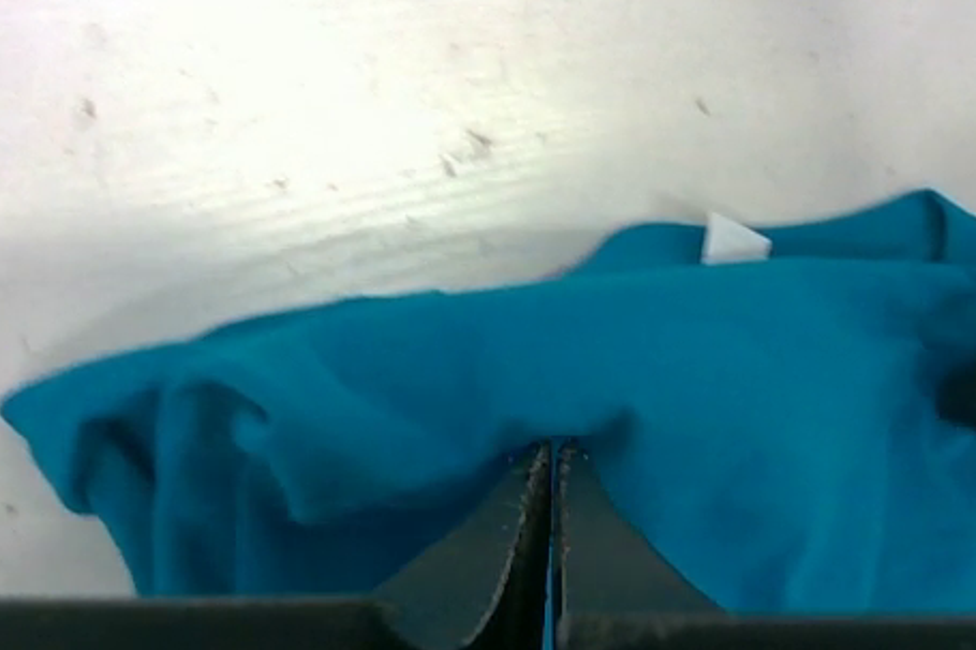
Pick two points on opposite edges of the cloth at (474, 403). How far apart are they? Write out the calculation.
True size ≈ 20.8 cm
Edges: (3, 403), (934, 403)
Size in pixels = 934 − 3 = 931 px
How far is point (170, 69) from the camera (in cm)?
15.3
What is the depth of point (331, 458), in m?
0.147
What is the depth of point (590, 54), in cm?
19.1
